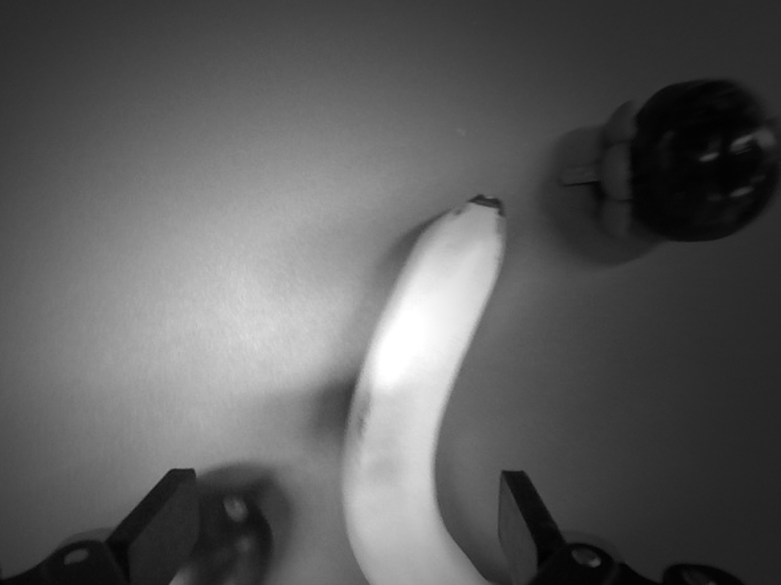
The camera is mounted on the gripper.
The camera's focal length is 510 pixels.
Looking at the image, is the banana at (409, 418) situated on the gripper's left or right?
right

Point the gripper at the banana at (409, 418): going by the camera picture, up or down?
up

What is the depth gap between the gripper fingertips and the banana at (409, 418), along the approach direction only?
36 mm

